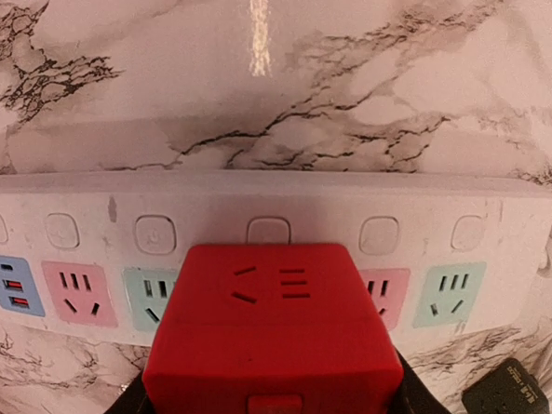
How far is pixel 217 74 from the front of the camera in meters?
0.123

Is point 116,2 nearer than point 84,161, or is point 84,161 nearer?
point 116,2

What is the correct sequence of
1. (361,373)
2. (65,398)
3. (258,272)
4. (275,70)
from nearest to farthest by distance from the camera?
(361,373) < (258,272) < (275,70) < (65,398)

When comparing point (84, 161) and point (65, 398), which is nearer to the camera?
point (84, 161)

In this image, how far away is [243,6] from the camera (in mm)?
114

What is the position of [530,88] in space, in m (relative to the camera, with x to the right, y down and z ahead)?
(0.138, -0.063, 0.128)

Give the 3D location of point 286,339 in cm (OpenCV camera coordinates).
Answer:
(0.3, 3.1, 7.1)

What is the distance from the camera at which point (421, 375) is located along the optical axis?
19.0cm

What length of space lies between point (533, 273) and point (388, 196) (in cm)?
10.8

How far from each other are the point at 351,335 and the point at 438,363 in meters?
0.170

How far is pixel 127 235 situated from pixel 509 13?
209 mm

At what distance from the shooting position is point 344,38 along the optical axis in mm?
120

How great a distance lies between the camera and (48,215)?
107 millimetres

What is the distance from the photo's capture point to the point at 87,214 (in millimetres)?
108

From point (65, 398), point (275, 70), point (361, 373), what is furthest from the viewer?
point (65, 398)

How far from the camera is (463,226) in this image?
0.385 feet

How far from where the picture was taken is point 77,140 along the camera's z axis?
127mm

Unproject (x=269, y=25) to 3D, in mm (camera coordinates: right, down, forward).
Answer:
(-2, -74, 117)

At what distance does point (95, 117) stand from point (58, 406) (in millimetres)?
247

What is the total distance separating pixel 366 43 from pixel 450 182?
7.0 cm

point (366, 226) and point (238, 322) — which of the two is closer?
point (238, 322)

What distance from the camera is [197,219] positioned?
0.110 meters

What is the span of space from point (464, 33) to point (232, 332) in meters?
0.157
